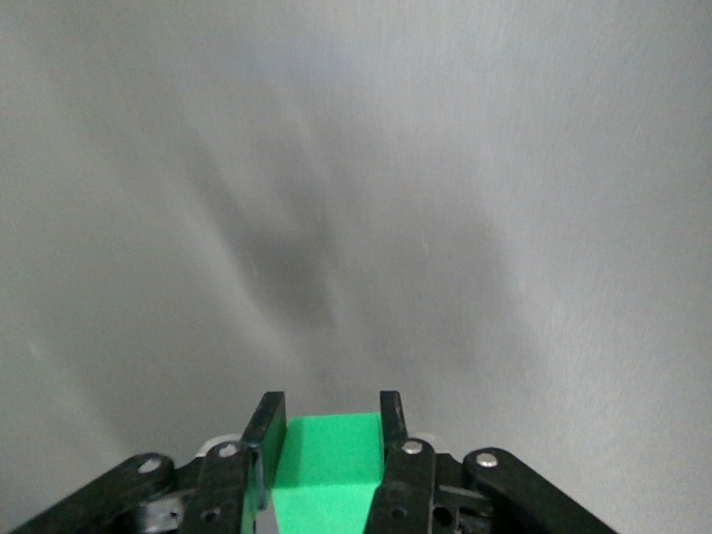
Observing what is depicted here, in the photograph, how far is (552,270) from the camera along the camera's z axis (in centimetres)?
19.7

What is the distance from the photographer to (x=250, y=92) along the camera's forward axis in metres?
0.20

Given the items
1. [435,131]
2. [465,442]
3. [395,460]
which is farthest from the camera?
[465,442]

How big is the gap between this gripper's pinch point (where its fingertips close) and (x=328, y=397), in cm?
7.2

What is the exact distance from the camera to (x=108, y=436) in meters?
0.26

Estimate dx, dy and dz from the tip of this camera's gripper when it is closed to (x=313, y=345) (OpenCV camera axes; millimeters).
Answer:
(-14, -24, 63)

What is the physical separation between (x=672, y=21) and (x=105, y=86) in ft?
0.79

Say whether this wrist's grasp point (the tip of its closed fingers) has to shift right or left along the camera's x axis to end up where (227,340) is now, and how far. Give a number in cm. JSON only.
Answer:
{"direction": "left", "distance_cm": 6.1}

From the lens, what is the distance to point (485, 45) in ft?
0.57

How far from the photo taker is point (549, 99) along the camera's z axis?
176 mm

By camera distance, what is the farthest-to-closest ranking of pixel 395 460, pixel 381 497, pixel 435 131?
pixel 435 131 > pixel 395 460 > pixel 381 497

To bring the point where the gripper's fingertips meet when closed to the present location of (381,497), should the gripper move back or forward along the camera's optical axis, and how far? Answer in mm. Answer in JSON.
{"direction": "back", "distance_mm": 73}

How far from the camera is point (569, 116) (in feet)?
0.58

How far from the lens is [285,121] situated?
0.649 feet

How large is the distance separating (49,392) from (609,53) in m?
0.34

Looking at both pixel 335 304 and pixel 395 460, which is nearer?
pixel 395 460

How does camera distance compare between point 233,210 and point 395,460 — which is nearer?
point 395,460

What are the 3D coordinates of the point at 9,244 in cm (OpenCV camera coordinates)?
(-19.0, -1.5, 23.1)

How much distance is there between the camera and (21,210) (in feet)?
0.74

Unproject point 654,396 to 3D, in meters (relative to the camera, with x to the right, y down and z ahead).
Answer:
(0.143, 0.061, 0.207)

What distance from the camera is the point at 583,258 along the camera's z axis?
0.19 m

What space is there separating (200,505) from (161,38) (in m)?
0.19

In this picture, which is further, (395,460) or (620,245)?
(620,245)

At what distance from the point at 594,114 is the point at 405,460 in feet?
0.51

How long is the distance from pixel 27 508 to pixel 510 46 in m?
0.41

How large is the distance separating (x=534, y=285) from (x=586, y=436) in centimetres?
8.8

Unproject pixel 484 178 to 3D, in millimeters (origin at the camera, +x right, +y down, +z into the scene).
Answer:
(55, -41, 190)
